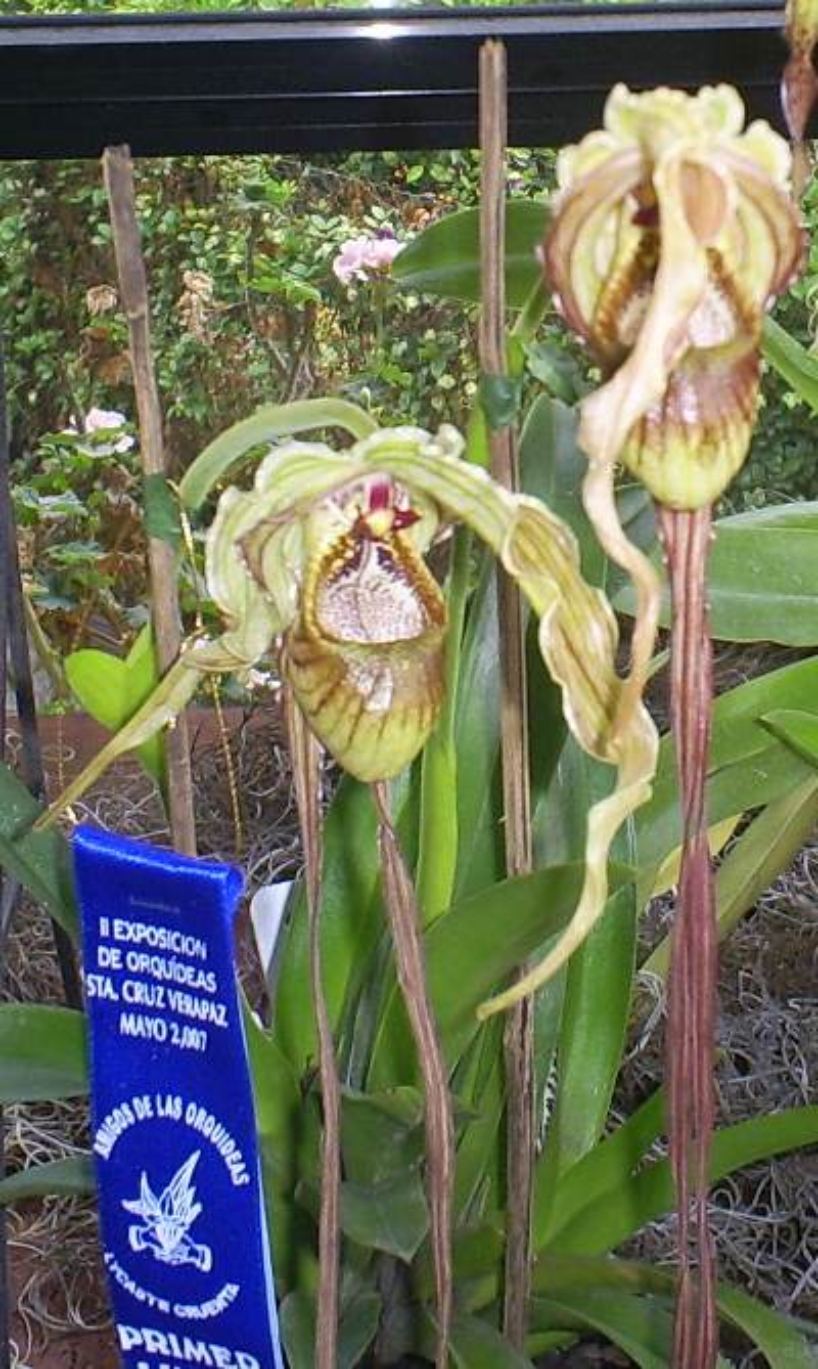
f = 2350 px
Question: Give me the range from the camera to the bamboo stake seen at (512, 664). [mm] No need to be exact. Just the number.
Answer: 667

Question: How far is the orchid dorsal sepal seen at (667, 301) from me, looking through this camera, in mm? No need to be exact. Just the number.
Answer: 502

Question: Is the yellow-green orchid flower seen at (393, 619) farther from the camera than the surface at (589, 246), or is it the other way around?
Answer: yellow-green orchid flower seen at (393, 619)

Question: need distance the bamboo stake seen at (512, 664) to the yellow-green orchid flower seen at (393, 619)
[mm] No need to be exact. Just the number.
Answer: 64

Question: Does the surface at (164, 876) or the surface at (166, 127) sit farther from the camera?
Answer: surface at (166, 127)

Question: The surface at (199, 1063) is how far from the camera, in mm? No need to be exact. Just the number.
Answer: 645

